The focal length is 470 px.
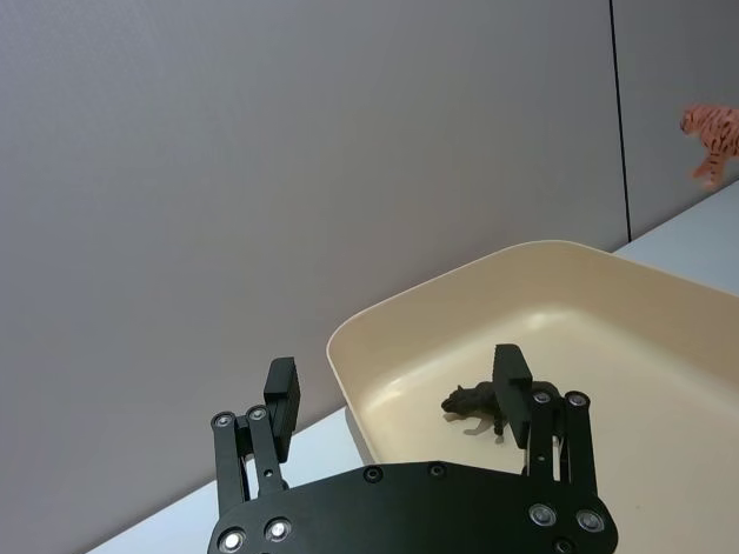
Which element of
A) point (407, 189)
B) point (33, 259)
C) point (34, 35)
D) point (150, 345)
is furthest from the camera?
point (407, 189)

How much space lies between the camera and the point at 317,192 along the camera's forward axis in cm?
37.1

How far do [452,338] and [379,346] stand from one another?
0.245ft

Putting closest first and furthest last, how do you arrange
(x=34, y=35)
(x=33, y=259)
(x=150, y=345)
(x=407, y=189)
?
1. (x=34, y=35)
2. (x=33, y=259)
3. (x=150, y=345)
4. (x=407, y=189)

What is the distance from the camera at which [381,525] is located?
4.31 inches

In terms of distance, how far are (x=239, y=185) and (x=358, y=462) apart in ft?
0.77

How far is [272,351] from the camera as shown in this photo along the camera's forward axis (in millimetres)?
392

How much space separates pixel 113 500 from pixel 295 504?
32.9 cm

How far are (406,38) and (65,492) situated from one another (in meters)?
0.44

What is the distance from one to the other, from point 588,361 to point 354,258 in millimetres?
218

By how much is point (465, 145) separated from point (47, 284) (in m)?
0.34

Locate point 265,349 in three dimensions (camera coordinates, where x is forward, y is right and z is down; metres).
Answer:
(0.389, -0.087, 0.061)

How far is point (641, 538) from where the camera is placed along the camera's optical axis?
0.852 feet

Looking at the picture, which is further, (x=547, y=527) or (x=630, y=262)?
(x=630, y=262)

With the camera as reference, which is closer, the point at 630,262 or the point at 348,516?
the point at 348,516

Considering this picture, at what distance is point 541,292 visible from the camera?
457 mm

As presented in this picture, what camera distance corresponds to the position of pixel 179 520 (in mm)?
363

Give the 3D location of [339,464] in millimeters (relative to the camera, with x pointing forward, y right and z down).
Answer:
(375, -24, 151)

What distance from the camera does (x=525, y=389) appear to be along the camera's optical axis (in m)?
0.16

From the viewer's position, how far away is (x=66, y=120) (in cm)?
28.6

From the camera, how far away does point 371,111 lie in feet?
1.22

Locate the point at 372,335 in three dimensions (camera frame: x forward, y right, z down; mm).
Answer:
(420, 3, 53)

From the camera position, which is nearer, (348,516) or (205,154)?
(348,516)
